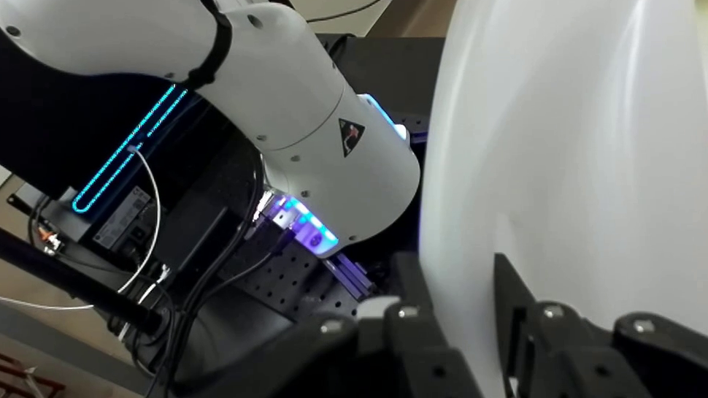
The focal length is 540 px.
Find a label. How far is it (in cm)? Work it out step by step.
Location: (114, 227)
Edge pixels: (100, 245), (143, 191)
Size in the image = sqrt((143 - 100)^2 + (245 - 191)^2) = 69 px
Actual size: about 10.0 cm
Depth = focal length * actual size / size in the image = 540 * 10.0 / 69 = 78.3 cm
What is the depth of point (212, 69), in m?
0.430
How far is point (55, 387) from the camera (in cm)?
194.6
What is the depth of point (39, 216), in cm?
85.0
